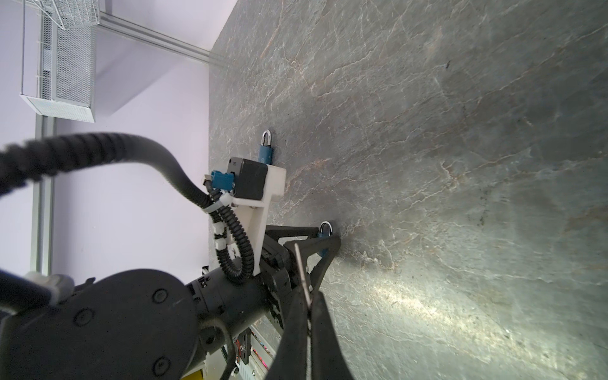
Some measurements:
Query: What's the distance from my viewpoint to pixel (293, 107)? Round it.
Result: approximately 33 centimetres
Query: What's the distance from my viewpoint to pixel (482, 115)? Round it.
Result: approximately 15 centimetres
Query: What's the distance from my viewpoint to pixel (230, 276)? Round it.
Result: approximately 18 centimetres
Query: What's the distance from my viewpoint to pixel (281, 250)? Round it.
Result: approximately 20 centimetres
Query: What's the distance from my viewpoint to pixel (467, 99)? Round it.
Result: approximately 16 centimetres
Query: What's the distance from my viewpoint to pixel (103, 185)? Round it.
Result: approximately 62 centimetres
